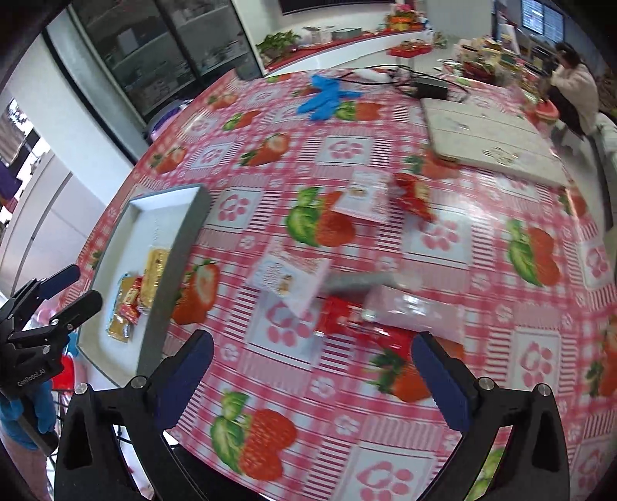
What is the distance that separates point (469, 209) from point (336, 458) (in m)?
0.280

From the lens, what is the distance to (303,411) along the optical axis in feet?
0.573

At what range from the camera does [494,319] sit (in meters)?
0.166

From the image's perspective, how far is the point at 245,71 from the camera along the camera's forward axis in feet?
4.173

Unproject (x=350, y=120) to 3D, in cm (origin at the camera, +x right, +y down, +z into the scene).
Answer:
(6.5, -23.3, 33.4)

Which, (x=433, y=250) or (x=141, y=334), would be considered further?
(x=141, y=334)

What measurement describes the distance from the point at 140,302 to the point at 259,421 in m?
0.195

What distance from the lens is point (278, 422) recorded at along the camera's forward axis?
173 mm

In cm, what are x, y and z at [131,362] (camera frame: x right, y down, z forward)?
(-23.7, 13.1, 22.9)

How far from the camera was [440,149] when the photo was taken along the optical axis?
25.4 centimetres

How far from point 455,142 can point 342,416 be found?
1.156 ft

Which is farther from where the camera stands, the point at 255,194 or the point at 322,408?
the point at 255,194

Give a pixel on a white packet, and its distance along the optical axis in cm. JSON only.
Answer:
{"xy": [289, 278], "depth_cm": 21.1}

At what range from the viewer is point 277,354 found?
0.203 metres

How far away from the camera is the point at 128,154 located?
884 millimetres

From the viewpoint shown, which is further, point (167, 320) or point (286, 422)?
point (167, 320)

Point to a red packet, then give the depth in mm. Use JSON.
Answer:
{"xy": [347, 320], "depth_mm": 181}

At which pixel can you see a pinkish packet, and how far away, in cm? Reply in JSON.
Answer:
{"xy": [416, 308], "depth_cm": 17.0}

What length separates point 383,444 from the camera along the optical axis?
146 mm

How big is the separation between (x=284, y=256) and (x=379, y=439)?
7.20 inches
